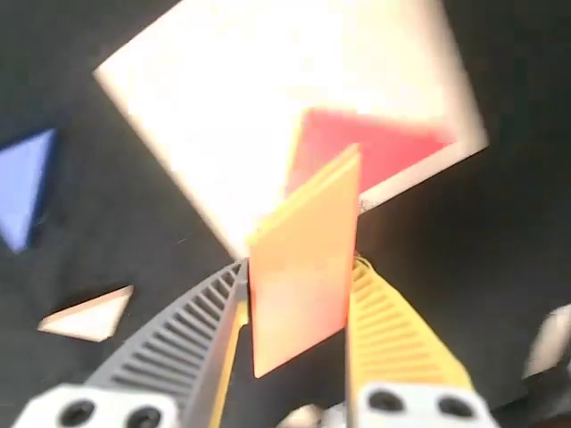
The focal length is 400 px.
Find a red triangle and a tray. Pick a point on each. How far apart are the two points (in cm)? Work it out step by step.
Red triangle: pixel (379, 147), depth ≈ 18.2 cm
Tray: pixel (259, 89), depth ≈ 17.1 cm
Offset in the image plane ≈ 5.8 cm
Depth offset = 18.2 - 17.1 = 1.1 cm
Distance = √(offset in the image plane² + depth offset²) = √(5.8² + 1.1²) = 5.9 cm
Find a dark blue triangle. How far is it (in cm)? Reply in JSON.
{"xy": [22, 183], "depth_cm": 18.3}
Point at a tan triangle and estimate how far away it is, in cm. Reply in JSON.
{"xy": [86, 314], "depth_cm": 23.1}
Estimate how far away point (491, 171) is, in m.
0.19
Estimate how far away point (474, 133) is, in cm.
18.1
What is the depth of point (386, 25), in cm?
15.9
